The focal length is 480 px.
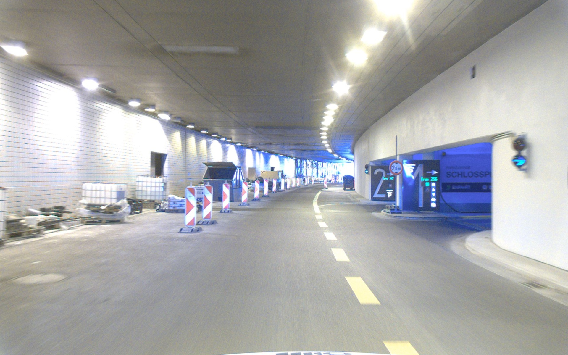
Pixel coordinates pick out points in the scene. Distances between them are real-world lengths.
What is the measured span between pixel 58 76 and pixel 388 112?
46.9 feet

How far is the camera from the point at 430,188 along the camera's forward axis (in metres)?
19.5

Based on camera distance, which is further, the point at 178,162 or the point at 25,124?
the point at 178,162

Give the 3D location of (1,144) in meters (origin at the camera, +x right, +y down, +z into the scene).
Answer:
(-7.22, -0.73, 11.99)

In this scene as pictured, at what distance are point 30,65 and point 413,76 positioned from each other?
10.9m

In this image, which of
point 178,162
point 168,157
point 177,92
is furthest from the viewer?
point 178,162

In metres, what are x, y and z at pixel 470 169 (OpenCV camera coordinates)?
(7.43, -0.22, 19.56)

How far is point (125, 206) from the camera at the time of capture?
50.3 feet

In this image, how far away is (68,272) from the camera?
7.39m

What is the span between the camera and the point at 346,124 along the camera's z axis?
28.1 metres

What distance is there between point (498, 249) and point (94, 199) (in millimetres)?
12321

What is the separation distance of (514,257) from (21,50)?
11.7m

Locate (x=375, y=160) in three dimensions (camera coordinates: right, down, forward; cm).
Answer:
(512, -80, 2822)

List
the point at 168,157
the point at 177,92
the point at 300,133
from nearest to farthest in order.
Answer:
the point at 177,92, the point at 168,157, the point at 300,133

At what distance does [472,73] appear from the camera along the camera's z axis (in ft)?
38.3

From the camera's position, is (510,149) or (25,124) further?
(25,124)

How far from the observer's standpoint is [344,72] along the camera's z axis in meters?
14.1

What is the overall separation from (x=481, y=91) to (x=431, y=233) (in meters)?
4.16

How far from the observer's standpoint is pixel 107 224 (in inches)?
575

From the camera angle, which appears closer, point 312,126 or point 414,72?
point 414,72

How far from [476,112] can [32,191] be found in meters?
11.9

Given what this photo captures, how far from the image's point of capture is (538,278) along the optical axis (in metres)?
7.44

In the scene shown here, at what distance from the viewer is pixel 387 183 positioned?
95.8 feet
